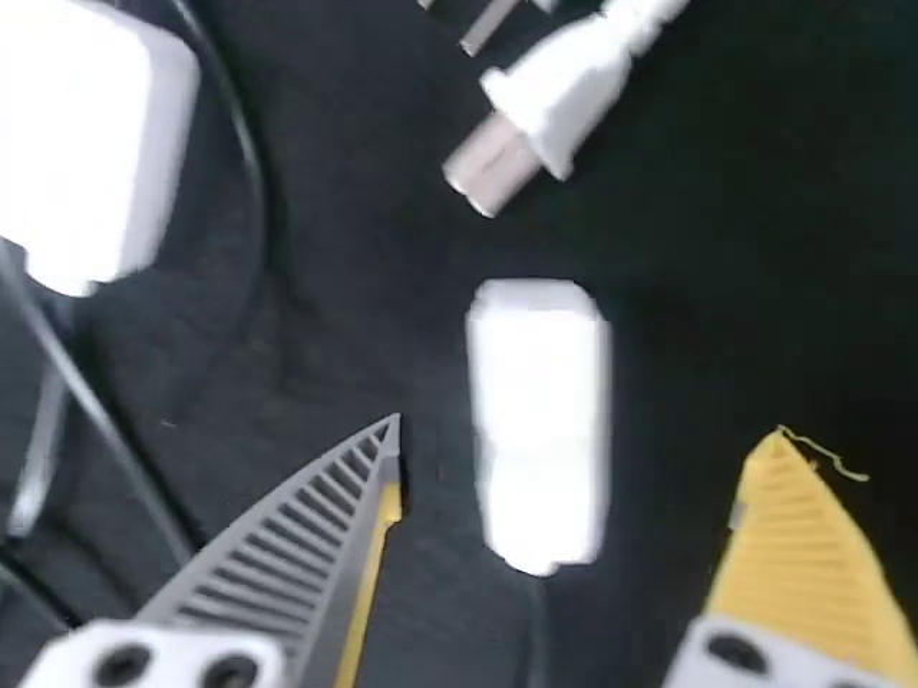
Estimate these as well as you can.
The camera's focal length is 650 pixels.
how wide is the white block at (540, 416), more than 20 mm?
yes

Please, the length of the white block at (540, 416)? Use mm.
around 71 mm

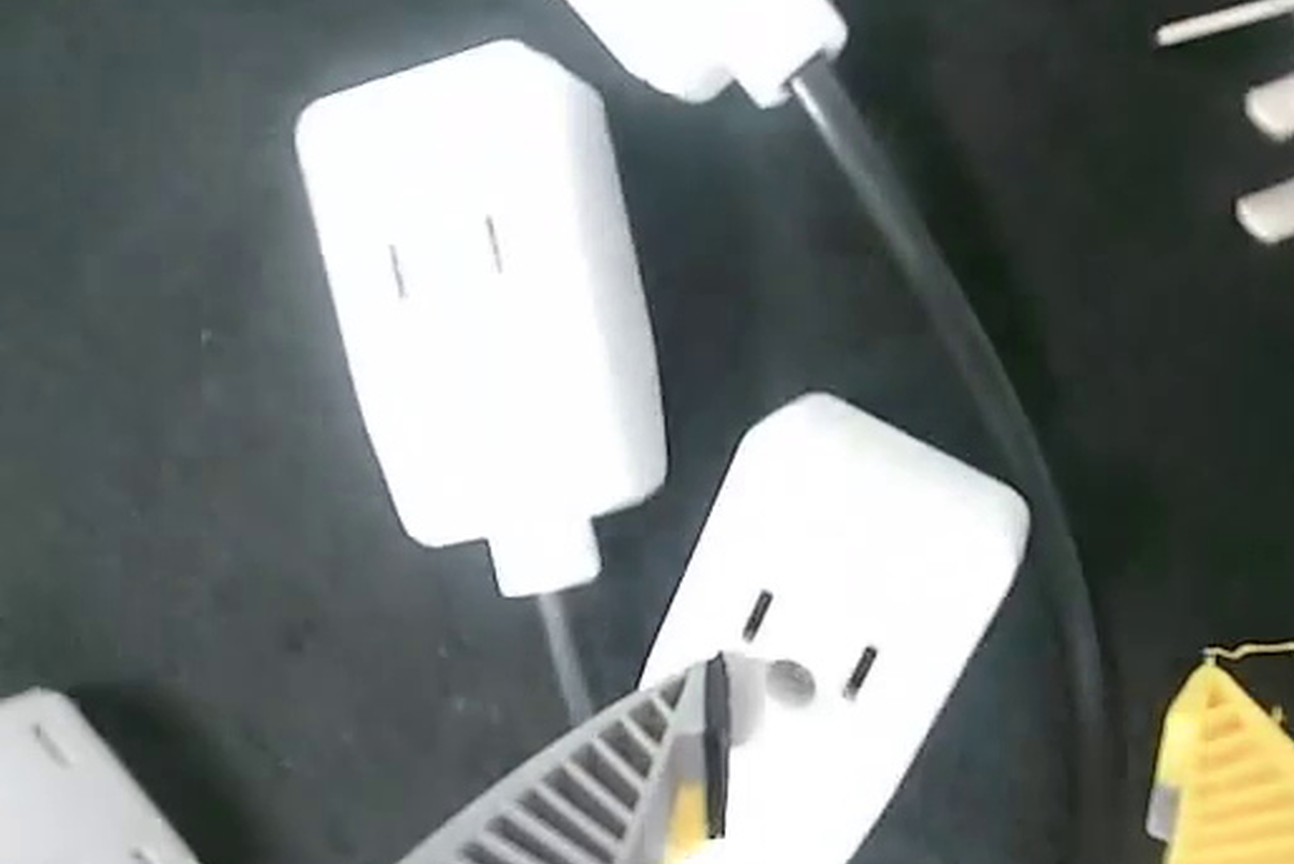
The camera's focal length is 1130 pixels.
how wide is the two-slot socket at (482, 283), more than 80 mm?
no

Please, the length of the two-slot socket at (482, 283)? Use mm.
around 62 mm

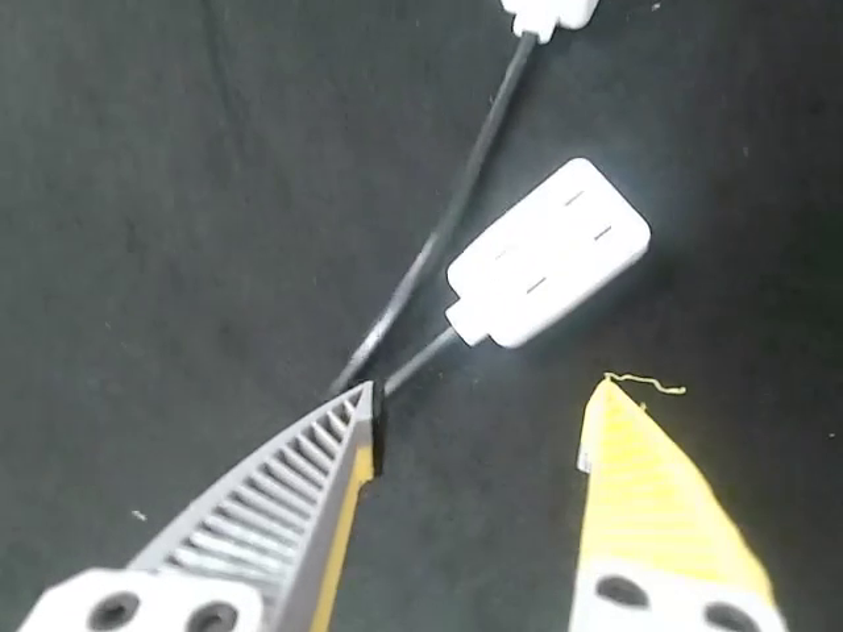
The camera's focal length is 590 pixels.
how wide is the socket at (548, 254), more than 70 mm?
no

Please, the length of the socket at (548, 254)? Use mm.
around 58 mm

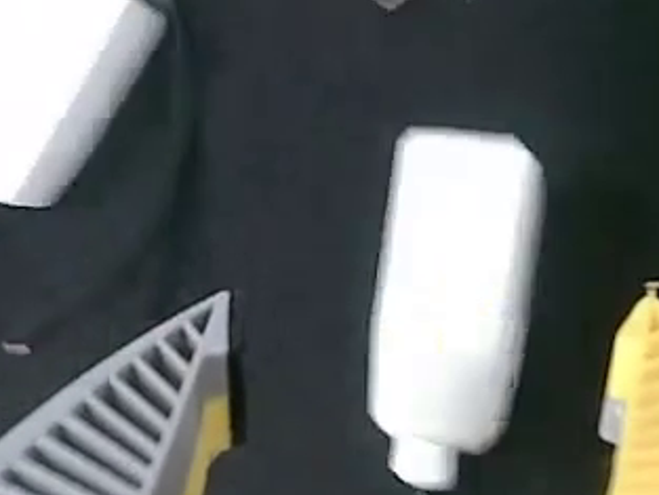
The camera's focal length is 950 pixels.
how wide is the white outlet socket at (457, 291), more than 50 mm?
no

Please, the length of the white outlet socket at (457, 291)? Use mm.
around 64 mm

